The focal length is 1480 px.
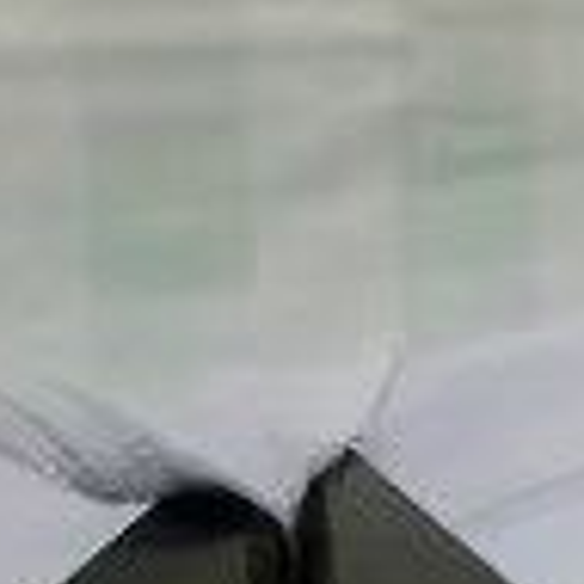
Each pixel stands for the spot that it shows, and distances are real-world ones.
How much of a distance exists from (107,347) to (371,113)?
3.31 inches

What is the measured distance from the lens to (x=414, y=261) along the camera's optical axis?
35.8cm

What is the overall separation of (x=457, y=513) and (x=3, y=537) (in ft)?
0.377

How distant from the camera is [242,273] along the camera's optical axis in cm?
34.0

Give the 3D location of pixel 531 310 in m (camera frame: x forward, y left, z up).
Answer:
(0.373, -0.061, -0.005)

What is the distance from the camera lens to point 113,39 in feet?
1.063

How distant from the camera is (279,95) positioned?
341 mm

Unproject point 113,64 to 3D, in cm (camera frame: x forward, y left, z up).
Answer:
(32.4, 3.9, 5.0)

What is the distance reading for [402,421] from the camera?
36.3 cm

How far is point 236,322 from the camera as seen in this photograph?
34.0 centimetres

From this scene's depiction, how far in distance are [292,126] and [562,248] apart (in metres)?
0.081

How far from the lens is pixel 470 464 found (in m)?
0.371

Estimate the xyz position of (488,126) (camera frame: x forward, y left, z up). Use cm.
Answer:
(36.4, -4.9, 4.1)

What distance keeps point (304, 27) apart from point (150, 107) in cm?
4.2

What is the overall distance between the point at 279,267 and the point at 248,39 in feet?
0.173

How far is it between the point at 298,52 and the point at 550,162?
2.92 inches

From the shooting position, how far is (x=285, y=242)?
13.54 inches

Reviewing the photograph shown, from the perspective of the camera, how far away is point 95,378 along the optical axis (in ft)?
1.076
